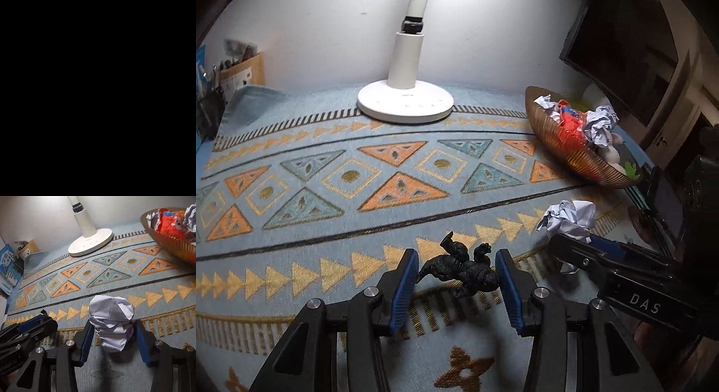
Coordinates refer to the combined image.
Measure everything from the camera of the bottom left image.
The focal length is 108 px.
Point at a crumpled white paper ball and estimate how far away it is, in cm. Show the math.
Position in the image: (112, 324)
Edge pixels: (90, 323), (132, 324)
Apparent size = √((132 - 90)² + (324 - 323)²) = 42 px
True size ≈ 4.2 cm
Depth = focal length × true size / apparent size = 108 × 4.2 / 42 = 10.8 cm
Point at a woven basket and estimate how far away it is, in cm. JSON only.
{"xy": [190, 252], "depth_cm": 10.2}
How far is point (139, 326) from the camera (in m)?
0.101
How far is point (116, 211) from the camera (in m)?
0.310
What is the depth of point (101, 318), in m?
0.098
